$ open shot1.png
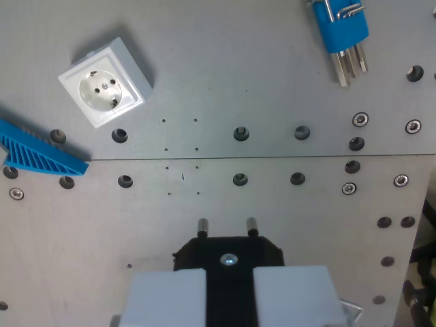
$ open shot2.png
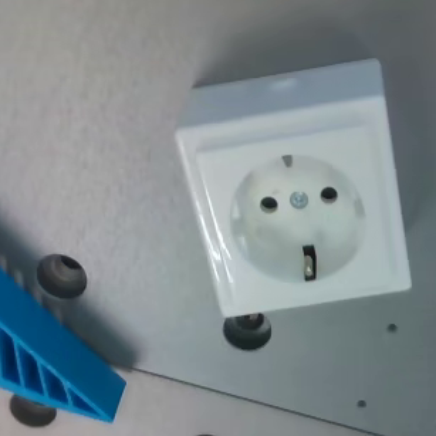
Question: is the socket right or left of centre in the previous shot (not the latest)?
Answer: Left

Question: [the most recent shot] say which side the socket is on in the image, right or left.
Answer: Right

